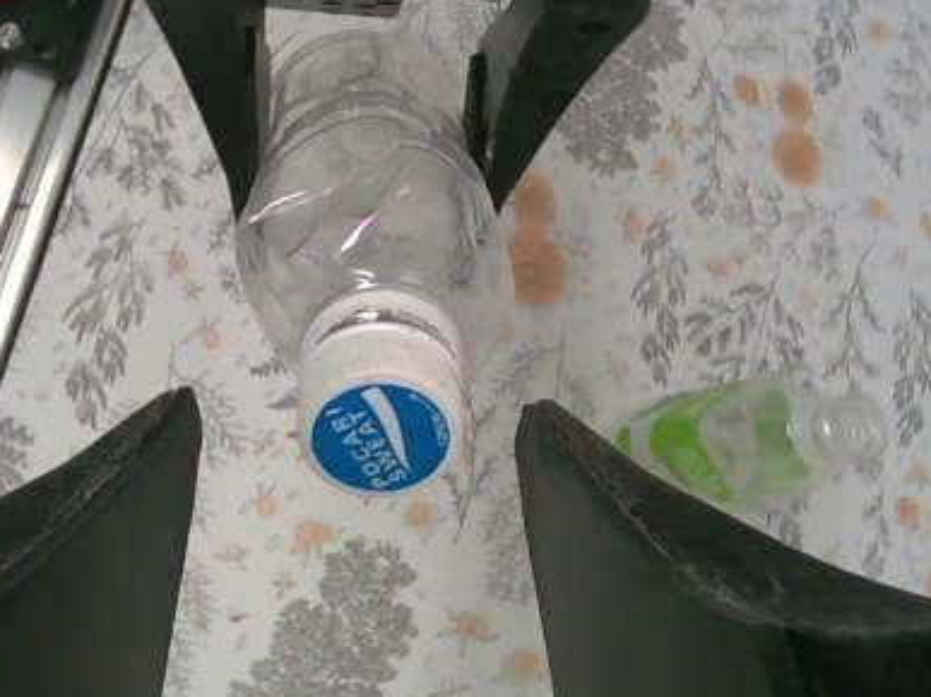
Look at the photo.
<question>How far from the camera would you say the cap @ [378, 376] is in inches?</question>
<answer>6.3</answer>
<question>Judging by the image, how wide do you think the cap @ [378, 376] is in inches?</question>
<answer>1.2</answer>
<question>Along the viewing direction, how far away is the green bottle in inches?</question>
<answer>16.8</answer>
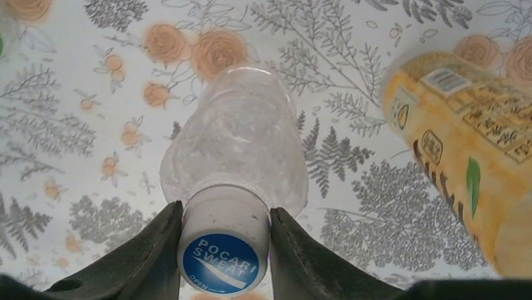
<question>How far from the camera would you say the white cap is in inches?</question>
<answer>4.5</answer>
<question>Judging by the image, how wide do you think the white cap is in inches?</question>
<answer>1.1</answer>
<question>Along the viewing direction, how far away is the yellow-orange labelled bottle in inches?</question>
<answer>6.3</answer>
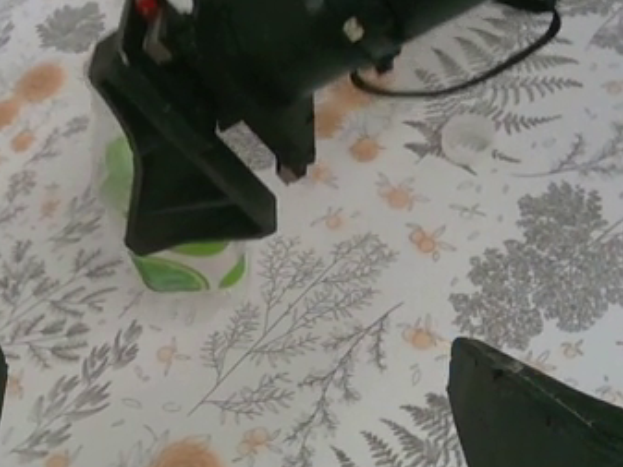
<question>How far from the camera would you say the small whitish cap is in inches?</question>
<answer>18.2</answer>
<question>Judging by the image, how wide do you think the small whitish cap is in inches?</question>
<answer>1.3</answer>
